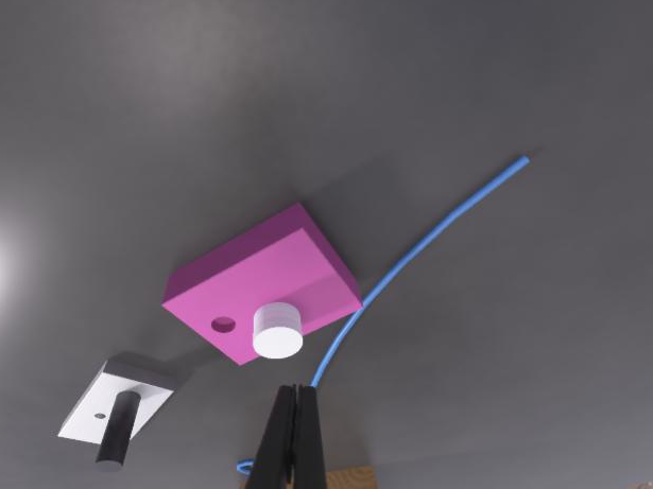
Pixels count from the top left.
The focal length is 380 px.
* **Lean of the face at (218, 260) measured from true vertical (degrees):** 0
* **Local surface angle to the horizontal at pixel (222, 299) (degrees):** 0
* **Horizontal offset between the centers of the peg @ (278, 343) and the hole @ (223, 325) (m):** 0.03
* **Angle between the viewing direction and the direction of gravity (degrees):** 39
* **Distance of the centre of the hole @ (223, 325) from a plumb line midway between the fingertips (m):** 0.05
